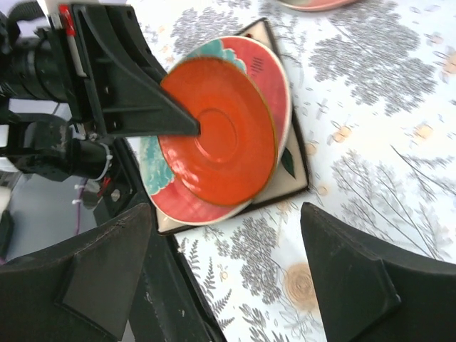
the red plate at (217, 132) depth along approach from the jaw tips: 3.5in
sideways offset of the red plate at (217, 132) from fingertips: left by 0.3in
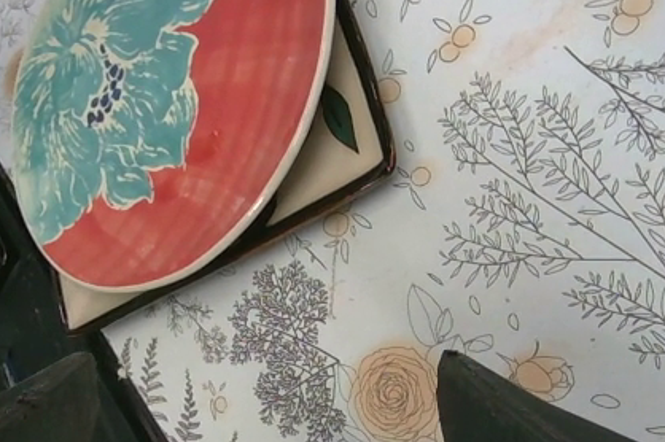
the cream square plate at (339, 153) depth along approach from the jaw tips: 5.1in
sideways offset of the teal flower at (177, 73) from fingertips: left by 1.9in
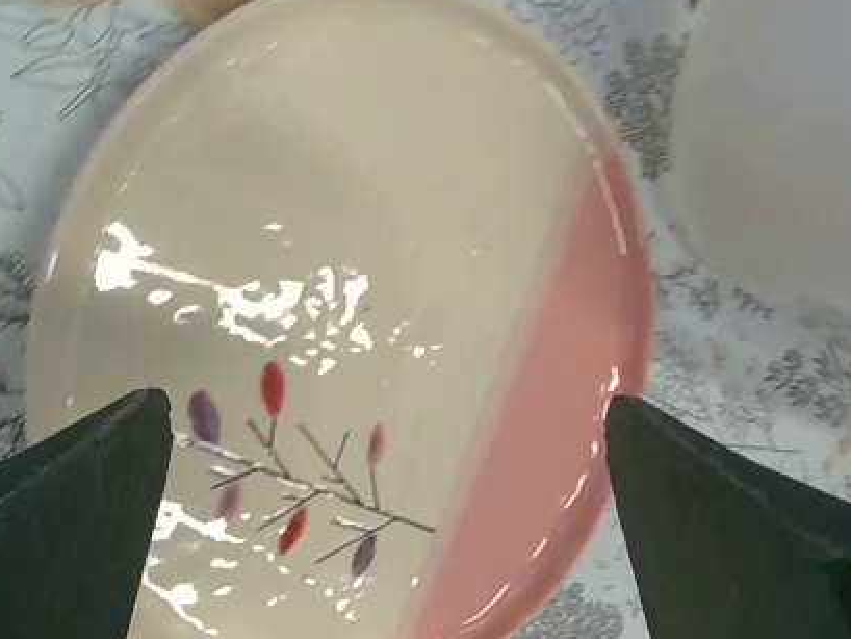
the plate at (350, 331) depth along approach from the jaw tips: 2.4in
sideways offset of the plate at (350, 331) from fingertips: left by 0.4in
